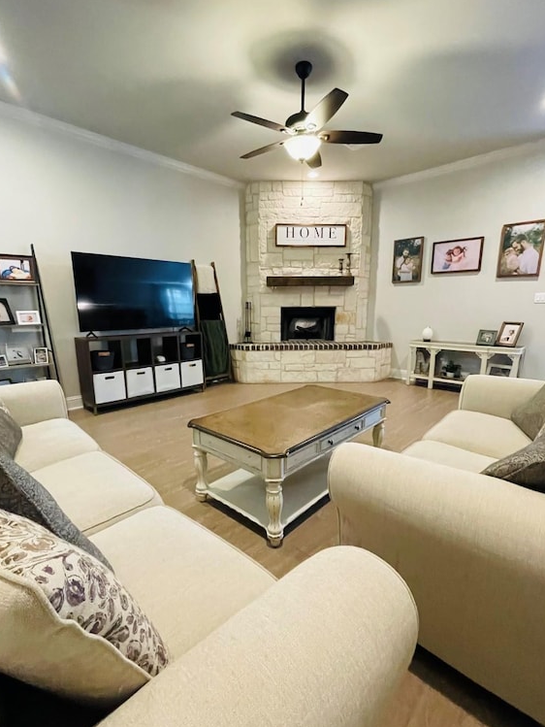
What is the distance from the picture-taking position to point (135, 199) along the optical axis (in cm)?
405

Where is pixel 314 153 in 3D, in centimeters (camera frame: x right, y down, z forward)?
(35, -174, 298)

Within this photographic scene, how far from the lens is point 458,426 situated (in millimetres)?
1937

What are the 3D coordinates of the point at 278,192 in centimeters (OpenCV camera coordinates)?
(8, -237, 497)

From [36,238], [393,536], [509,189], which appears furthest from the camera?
[509,189]

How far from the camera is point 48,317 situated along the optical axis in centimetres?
354

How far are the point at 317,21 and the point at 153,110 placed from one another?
164cm

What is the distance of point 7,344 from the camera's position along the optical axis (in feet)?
10.7

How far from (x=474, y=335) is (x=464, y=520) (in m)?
4.30

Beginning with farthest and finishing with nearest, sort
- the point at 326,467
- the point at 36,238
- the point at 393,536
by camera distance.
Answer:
the point at 36,238 → the point at 326,467 → the point at 393,536

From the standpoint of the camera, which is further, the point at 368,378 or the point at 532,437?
the point at 368,378

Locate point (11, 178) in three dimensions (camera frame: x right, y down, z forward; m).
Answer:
(-2.39, -1.68, 3.22)

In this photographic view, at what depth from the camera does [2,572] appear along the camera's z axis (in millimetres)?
370

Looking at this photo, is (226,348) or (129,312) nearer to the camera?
(129,312)

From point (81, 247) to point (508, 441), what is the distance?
4071mm

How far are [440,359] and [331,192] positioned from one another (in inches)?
109

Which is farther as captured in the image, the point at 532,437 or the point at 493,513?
the point at 532,437

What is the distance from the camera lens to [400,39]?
92.6 inches

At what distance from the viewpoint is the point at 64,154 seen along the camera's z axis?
11.5ft

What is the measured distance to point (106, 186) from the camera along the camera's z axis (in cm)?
382

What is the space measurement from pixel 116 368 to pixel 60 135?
2.32 metres

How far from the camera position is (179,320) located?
4.40m

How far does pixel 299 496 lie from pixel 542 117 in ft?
13.5
